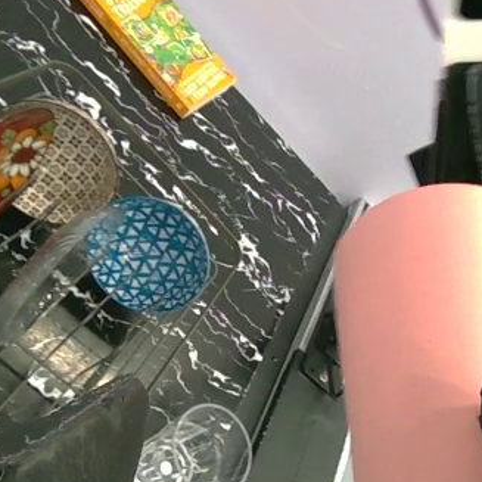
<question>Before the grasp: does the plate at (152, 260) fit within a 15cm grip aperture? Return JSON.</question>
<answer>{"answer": true}</answer>
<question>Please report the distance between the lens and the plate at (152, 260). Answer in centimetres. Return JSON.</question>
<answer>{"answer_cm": 55.4}</answer>
